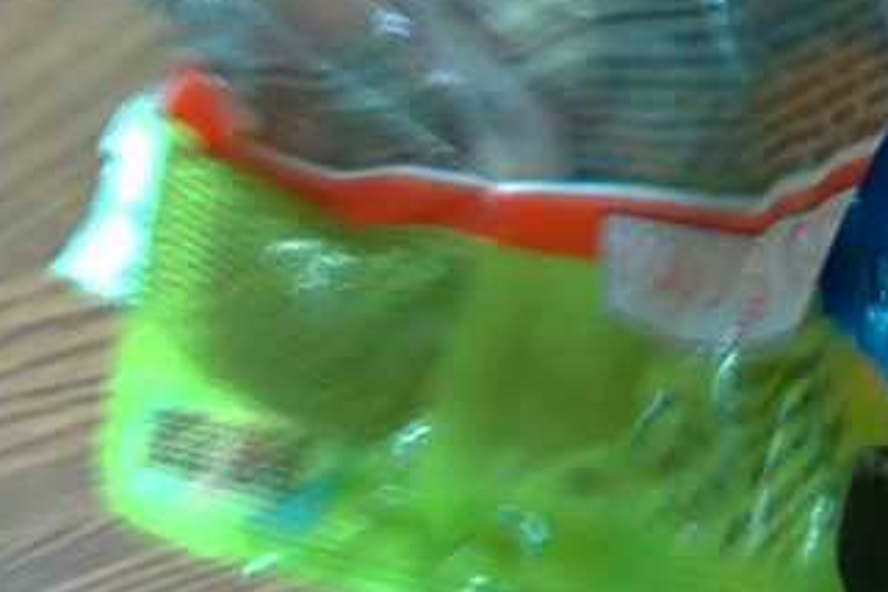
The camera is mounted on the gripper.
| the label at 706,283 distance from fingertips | 0.061 m |
